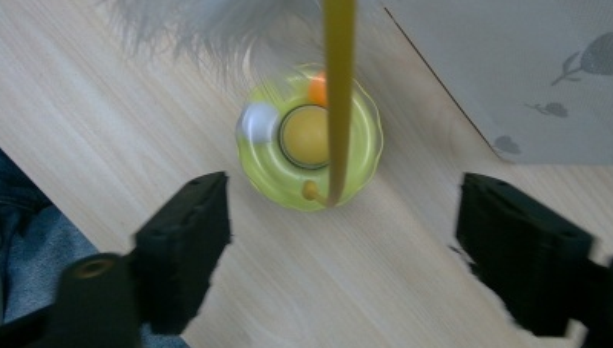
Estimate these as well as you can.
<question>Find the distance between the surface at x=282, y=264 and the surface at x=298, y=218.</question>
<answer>3.5 centimetres</answer>
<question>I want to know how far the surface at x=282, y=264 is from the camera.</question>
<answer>24.3 centimetres</answer>
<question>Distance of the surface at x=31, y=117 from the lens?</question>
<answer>22.7 centimetres</answer>
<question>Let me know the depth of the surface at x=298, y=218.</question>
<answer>24.4 centimetres</answer>
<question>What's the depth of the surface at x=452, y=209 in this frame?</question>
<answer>25.5 centimetres</answer>
